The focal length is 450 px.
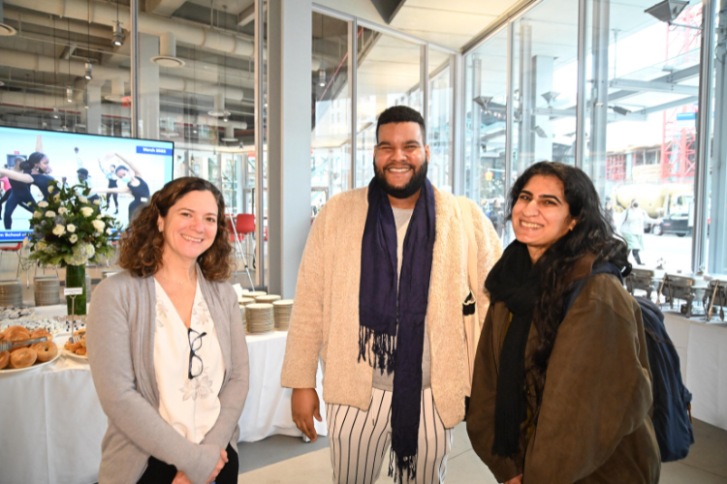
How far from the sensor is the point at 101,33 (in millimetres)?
4191

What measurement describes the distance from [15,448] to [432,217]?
2.18m

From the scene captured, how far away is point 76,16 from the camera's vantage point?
412 centimetres

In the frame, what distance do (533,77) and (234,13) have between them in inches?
145

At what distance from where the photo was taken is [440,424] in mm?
1511

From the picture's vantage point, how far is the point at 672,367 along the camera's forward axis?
3.96 ft

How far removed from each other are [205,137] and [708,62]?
4.66 metres

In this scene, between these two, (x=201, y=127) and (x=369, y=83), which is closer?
(x=201, y=127)

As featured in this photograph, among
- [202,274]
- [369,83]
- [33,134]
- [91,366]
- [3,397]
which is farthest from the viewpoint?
[369,83]

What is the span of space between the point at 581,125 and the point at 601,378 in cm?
445

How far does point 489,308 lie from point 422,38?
6280mm

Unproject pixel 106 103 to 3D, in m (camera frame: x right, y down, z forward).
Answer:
(-2.40, -1.30, 4.18)

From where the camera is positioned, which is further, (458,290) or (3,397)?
(3,397)

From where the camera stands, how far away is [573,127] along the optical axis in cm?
493

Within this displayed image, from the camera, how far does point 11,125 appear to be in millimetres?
3646

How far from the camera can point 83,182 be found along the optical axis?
12.8 feet

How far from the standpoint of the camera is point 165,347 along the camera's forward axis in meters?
1.36

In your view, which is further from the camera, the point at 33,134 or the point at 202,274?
the point at 33,134

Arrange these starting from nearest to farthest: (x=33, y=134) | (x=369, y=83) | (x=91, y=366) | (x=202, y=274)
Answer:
(x=91, y=366) → (x=202, y=274) → (x=33, y=134) → (x=369, y=83)

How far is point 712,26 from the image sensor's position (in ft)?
11.8

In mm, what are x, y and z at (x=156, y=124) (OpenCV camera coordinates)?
(-2035, -1158, 4402)

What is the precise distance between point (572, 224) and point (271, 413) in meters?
2.37

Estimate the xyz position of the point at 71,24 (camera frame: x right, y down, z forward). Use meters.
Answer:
(-2.69, -2.00, 4.12)
